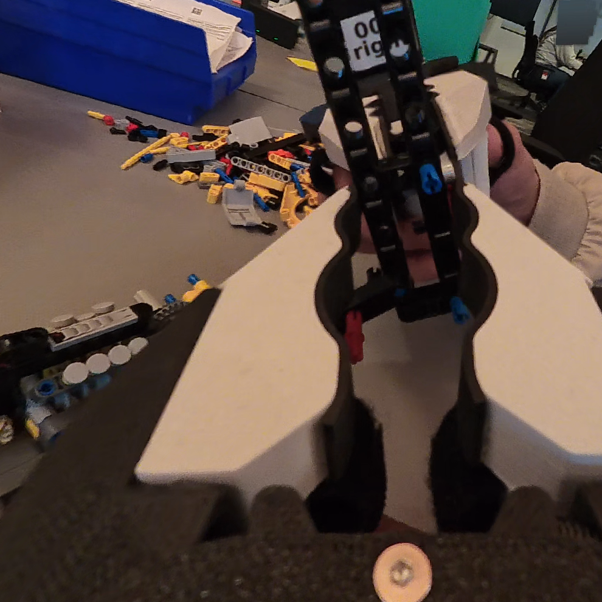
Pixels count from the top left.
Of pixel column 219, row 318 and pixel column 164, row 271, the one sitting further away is pixel column 164, row 271.
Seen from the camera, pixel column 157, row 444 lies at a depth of 8 cm.
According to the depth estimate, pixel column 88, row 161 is 43 cm from the camera.
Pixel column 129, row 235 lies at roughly 36 cm from the camera.
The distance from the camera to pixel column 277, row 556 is 6 cm.
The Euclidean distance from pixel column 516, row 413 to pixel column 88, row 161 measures 43 cm.
